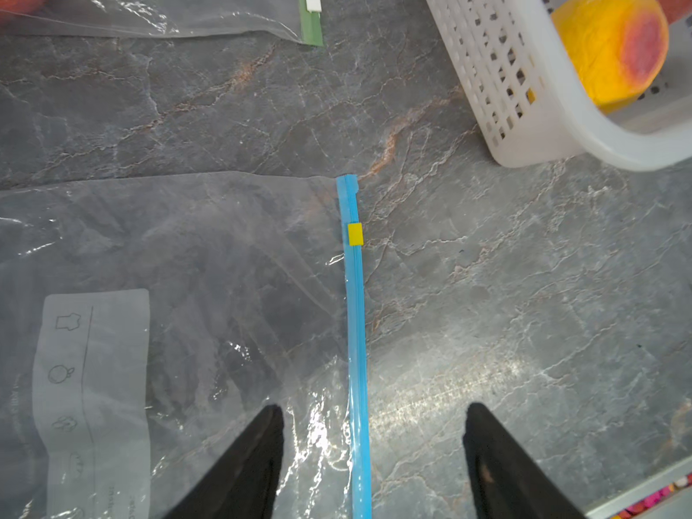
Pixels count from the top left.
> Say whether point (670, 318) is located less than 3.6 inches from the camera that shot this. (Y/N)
N
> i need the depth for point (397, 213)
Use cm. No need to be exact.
Around 20 centimeters.
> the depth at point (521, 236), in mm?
That's 207 millimeters.
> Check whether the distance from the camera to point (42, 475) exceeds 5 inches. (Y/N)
Y
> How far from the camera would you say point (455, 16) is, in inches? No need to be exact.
Depth: 7 inches.
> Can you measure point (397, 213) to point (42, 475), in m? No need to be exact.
About 0.25 meters.
